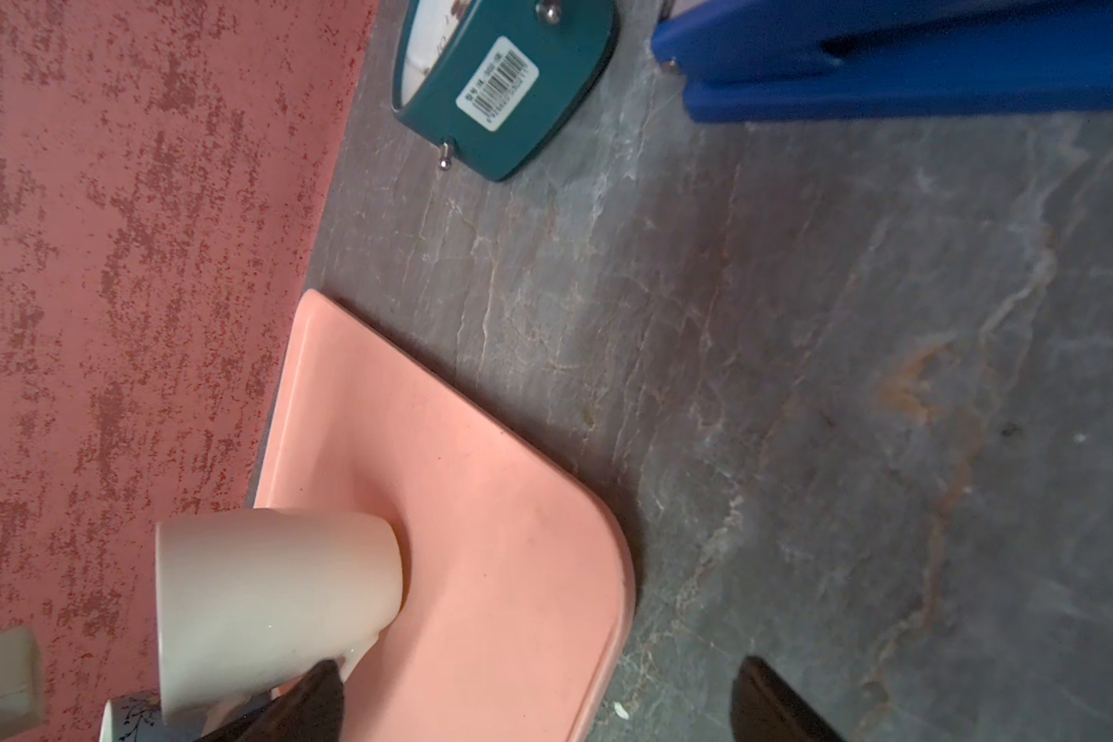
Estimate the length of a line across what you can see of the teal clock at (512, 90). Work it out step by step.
Real size ≈ 8.6 cm
Edges: (392, 90), (588, 90)
Size in pixels = 588 − 392 = 196 px
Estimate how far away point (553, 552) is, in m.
0.190
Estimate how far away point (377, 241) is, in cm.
34.1
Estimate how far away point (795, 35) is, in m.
0.117
